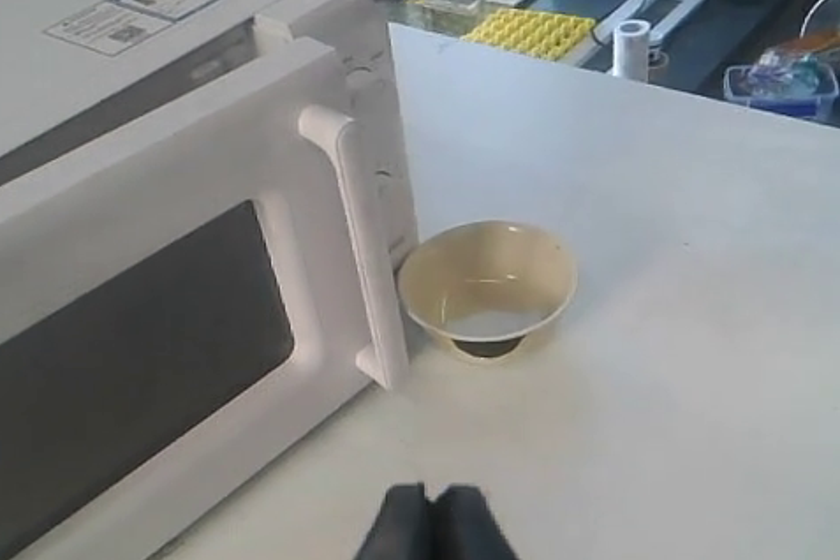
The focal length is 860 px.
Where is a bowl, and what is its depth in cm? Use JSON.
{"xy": [486, 286], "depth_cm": 66.7}
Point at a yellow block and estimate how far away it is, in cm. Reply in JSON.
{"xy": [530, 30], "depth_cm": 278.0}
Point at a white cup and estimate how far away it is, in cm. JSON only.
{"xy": [631, 48], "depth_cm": 209.1}
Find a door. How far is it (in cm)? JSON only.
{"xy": [92, 233], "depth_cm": 39.1}
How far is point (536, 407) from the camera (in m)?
0.59
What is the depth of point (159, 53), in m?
0.47
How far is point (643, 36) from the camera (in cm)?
206.9
